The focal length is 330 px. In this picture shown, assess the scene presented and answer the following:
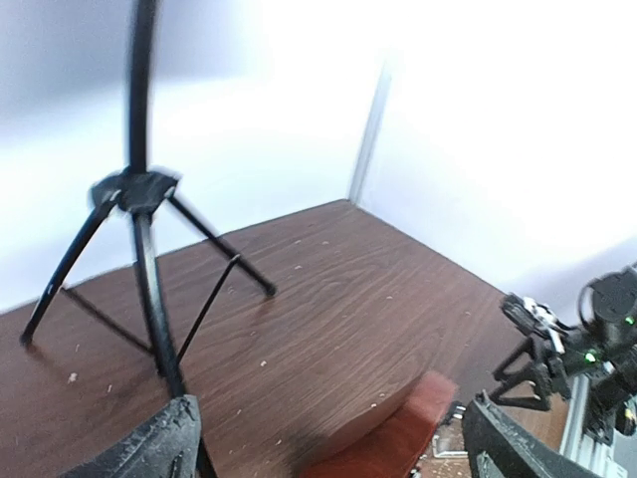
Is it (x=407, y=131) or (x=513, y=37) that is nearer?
(x=513, y=37)

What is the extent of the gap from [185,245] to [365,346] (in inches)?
14.55

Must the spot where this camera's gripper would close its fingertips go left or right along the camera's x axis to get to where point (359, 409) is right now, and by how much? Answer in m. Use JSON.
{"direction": "right", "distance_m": 0.039}

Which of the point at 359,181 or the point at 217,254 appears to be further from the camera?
the point at 359,181

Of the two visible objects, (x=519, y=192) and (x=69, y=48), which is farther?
(x=519, y=192)

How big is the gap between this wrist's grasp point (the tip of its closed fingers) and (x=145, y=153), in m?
0.212

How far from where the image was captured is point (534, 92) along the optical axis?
0.559 metres

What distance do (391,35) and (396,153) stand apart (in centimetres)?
31.3

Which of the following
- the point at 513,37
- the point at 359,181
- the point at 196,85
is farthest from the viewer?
the point at 359,181

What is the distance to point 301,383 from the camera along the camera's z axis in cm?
39.8

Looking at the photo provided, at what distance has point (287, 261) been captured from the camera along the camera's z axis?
0.613m

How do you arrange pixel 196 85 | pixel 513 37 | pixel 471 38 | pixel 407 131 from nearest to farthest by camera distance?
pixel 196 85 → pixel 513 37 → pixel 471 38 → pixel 407 131

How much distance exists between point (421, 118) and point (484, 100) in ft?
0.547

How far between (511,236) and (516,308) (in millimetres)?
410

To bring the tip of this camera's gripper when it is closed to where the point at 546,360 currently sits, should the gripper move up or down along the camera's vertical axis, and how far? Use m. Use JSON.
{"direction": "down", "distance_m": 0.073}

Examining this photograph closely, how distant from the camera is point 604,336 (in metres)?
0.264

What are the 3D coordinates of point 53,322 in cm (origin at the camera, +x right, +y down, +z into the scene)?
(-39.3, 10.5, 36.1)

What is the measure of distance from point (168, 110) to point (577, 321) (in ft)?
3.016

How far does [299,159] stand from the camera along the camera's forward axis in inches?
28.24

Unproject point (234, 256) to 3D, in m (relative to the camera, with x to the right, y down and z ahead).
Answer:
(-0.109, 0.009, 0.379)

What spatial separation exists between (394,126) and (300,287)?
508 mm

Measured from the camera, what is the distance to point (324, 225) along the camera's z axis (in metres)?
0.756

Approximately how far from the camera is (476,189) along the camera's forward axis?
720 millimetres

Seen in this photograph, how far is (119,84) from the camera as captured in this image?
0.365 meters

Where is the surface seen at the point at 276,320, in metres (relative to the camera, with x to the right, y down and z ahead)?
(-0.077, 0.105, 0.484)

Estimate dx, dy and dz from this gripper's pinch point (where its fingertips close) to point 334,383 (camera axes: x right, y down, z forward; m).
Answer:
(0.008, 0.122, 0.316)

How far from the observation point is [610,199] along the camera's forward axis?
0.511 meters
